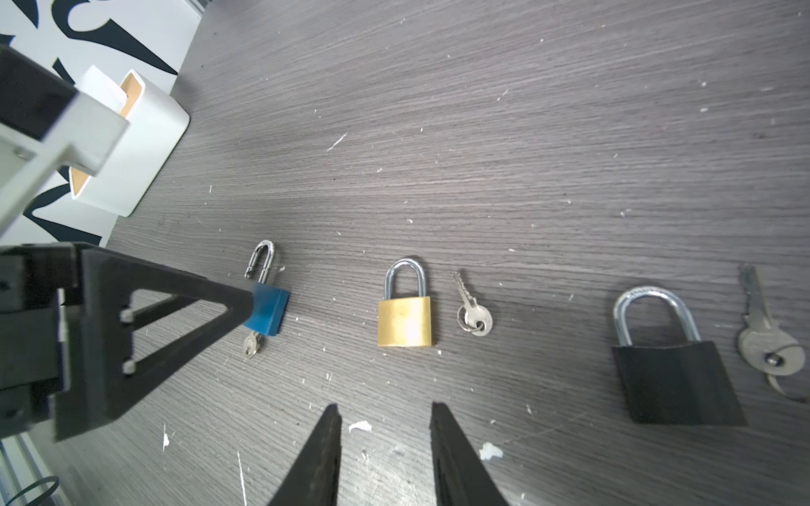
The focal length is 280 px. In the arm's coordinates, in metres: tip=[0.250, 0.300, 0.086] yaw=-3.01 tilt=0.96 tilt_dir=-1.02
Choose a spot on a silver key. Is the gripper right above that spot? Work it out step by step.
Silver key: at (476, 322)
Going straight down, the gripper lands at: (452, 401)
Error right in the image ≈ 0.018 m
Error up in the image ≈ 0.037 m
Image right, in the arm's axes = (cos(yaw), sin(yaw)) = (cos(-3.01), sin(-3.01)) = (-0.991, -0.131)
Image up, in the arm's axes = (-sin(yaw), cos(yaw)) = (0.131, -0.991)
Move = error right × image right + error up × image up = 0.018 × (-0.991, -0.131) + 0.037 × (0.131, -0.991) = (-0.013, -0.039) m
Goal = tip + move = (0.250, 0.300) + (-0.013, -0.039) = (0.237, 0.261) m
Length of the move = √((-0.013)² + (-0.039)²) = 0.041 m
Lined up (within 0.02 m)? 0.041 ≥ 0.02, so no
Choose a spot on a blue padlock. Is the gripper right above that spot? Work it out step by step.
Blue padlock: at (271, 297)
Going straight down, the gripper lands at: (452, 401)
Error right in the image ≈ -0.131 m
Error up in the image ≈ 0.066 m
Image right, in the arm's axes = (cos(yaw), sin(yaw)) = (cos(-3.01), sin(-3.01)) = (-0.991, -0.131)
Image up, in the arm's axes = (-sin(yaw), cos(yaw)) = (0.131, -0.991)
Move = error right × image right + error up × image up = -0.131 × (-0.991, -0.131) + 0.066 × (0.131, -0.991) = (0.138, -0.048) m
Goal = tip + move = (0.250, 0.300) + (0.138, -0.048) = (0.388, 0.252) m
Length of the move = √(0.138² + (-0.048)²) = 0.146 m
Lined up (within 0.02 m)? 0.146 ≥ 0.02, so no
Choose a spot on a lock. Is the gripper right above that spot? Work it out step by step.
Lock: at (679, 391)
Going straight down, the gripper lands at: (452, 401)
Error right in the image ≈ 0.093 m
Error up in the image ≈ 0.006 m
Image right, in the arm's axes = (cos(yaw), sin(yaw)) = (cos(-3.01), sin(-3.01)) = (-0.991, -0.131)
Image up, in the arm's axes = (-sin(yaw), cos(yaw)) = (0.131, -0.991)
Move = error right × image right + error up × image up = 0.093 × (-0.991, -0.131) + 0.006 × (0.131, -0.991) = (-0.091, -0.018) m
Goal = tip + move = (0.250, 0.300) + (-0.091, -0.018) = (0.159, 0.282) m
Length of the move = √((-0.091)² + (-0.018)²) = 0.093 m
Lined up (within 0.02 m)? 0.093 ≥ 0.02, so no
